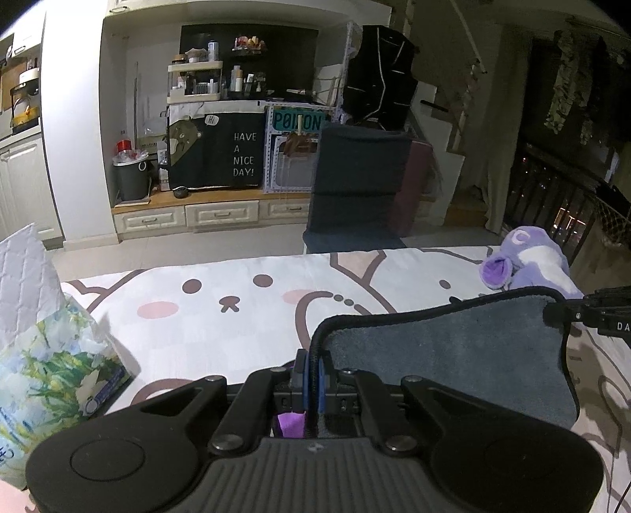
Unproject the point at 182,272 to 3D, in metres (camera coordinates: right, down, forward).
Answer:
(-0.171, -0.021, 0.355)

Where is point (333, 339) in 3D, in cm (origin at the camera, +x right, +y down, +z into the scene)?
(1.1, 2.9, 16.7)

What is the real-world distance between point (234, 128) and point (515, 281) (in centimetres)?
170.9

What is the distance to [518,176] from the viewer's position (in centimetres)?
229.1

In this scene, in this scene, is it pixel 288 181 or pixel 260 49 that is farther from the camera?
pixel 288 181

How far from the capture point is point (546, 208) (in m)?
2.086

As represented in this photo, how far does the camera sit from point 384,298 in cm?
36.7

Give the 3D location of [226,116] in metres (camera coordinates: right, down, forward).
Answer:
(-0.524, -1.027, 1.496)

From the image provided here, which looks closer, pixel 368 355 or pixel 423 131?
pixel 368 355

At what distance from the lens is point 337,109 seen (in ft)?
5.176

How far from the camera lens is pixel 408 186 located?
1.812 meters

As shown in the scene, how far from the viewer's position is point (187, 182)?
1.689 m

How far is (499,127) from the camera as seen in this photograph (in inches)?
84.84

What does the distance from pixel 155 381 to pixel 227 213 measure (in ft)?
5.708

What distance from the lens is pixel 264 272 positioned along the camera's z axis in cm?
37.5

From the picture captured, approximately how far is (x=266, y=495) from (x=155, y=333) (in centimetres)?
28.0

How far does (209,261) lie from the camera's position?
5.352ft

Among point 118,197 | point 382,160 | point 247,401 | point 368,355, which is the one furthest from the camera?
point 118,197

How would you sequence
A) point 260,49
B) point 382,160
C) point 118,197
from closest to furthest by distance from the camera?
point 382,160 → point 260,49 → point 118,197

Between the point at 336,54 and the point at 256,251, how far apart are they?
138.2 cm

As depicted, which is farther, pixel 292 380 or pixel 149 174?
pixel 149 174

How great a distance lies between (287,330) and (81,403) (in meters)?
0.215

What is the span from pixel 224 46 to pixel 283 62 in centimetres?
48.6
